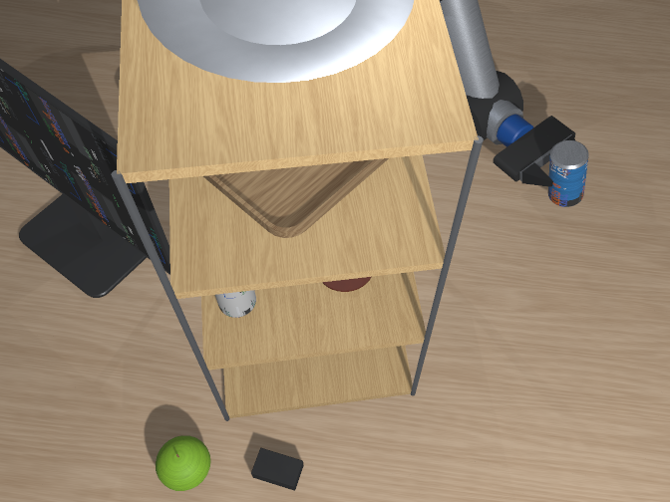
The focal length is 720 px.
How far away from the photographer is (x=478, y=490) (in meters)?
1.12

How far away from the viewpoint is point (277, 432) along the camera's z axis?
117.1 centimetres

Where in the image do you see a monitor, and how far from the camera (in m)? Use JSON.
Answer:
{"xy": [56, 160], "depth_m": 1.102}

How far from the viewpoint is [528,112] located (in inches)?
59.37

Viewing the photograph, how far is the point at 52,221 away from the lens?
4.479 ft

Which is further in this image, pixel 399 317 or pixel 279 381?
pixel 279 381

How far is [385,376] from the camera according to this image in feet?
3.94

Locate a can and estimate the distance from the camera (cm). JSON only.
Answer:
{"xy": [567, 172], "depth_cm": 124.4}

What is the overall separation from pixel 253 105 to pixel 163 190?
0.81 meters

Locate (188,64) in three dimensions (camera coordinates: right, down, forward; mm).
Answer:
(-133, -170, 667)

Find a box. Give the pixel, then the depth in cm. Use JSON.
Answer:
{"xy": [277, 469], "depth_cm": 111.2}

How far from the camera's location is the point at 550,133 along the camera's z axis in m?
1.34

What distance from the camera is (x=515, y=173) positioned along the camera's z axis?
4.300 feet

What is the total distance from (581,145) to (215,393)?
74.8 cm

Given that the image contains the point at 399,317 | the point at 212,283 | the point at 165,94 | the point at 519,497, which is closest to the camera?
the point at 165,94

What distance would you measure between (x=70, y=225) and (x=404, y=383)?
2.225ft

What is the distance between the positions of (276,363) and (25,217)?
564 mm

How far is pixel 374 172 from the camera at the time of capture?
0.87 m

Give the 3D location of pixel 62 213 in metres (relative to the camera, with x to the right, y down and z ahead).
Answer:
(-0.505, -0.069, 1.374)

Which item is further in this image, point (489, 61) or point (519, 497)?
point (489, 61)
